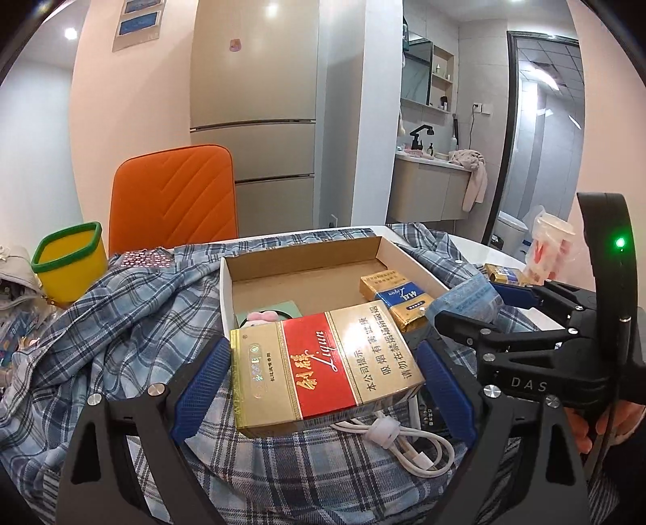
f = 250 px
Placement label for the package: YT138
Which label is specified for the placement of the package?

The specified placement label is YT138.

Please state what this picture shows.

The picture shows a black gripper with blue pads positioned around a gold and red package at an open box on a table covered with plaid cloth.

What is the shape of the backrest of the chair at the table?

Rectangular with rounded upper corners

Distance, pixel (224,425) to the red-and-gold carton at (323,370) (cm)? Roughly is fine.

12

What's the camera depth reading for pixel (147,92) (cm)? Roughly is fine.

87

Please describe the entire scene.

A table covered with plaid fabric holds an open box, smaller packages and a white cable, with black gripper jaws in the foreground. An orange chair stands behind the table, and a yellow and green container is at the left. In the background are a tall refrigerator and a washroom area with a sink and a mirrored cabinet.

